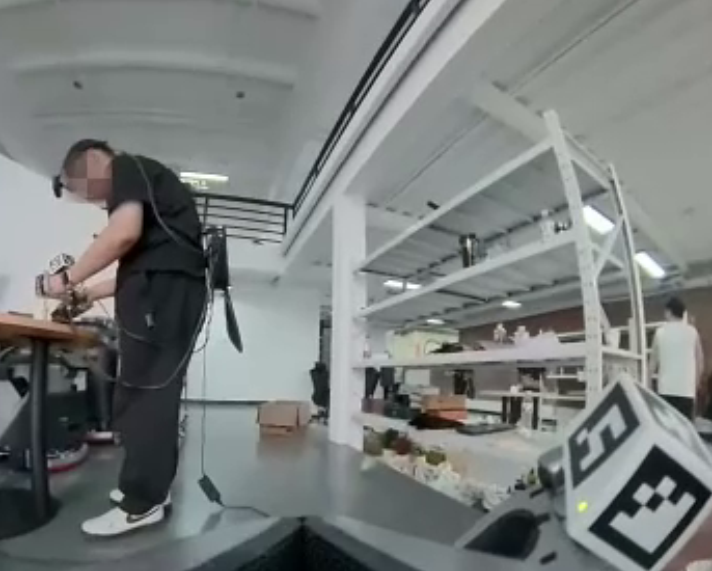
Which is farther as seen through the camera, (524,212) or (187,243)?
(524,212)

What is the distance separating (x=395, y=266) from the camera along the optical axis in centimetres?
275.4

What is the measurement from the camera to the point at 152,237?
1.006 meters

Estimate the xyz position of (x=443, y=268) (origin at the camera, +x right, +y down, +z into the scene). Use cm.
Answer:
(77.8, -15.9, 286.9)

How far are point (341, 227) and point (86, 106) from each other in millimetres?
6207

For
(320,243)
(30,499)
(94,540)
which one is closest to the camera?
(94,540)

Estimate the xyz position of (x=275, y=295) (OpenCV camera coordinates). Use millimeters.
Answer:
(-1563, 174, 6001)

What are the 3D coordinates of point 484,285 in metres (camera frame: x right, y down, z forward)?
(0.745, -0.017, 1.829)

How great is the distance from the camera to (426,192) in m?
3.546

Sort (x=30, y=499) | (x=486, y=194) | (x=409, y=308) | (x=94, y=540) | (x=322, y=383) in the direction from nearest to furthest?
(x=94, y=540), (x=30, y=499), (x=486, y=194), (x=409, y=308), (x=322, y=383)

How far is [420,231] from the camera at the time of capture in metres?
2.113

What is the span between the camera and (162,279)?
977 mm

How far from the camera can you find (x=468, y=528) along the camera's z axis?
1.002 meters

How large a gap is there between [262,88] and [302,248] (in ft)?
11.645

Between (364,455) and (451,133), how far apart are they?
106.53 inches

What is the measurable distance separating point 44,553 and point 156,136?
302.67 inches

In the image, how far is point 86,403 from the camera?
57.37 inches

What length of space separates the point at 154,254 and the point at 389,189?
286.5 centimetres

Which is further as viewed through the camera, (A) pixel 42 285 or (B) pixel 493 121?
(B) pixel 493 121

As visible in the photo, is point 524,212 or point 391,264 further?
point 391,264

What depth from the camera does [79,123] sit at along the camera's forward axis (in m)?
4.973

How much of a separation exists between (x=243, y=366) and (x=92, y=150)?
4948 millimetres

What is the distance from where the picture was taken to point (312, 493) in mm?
1328
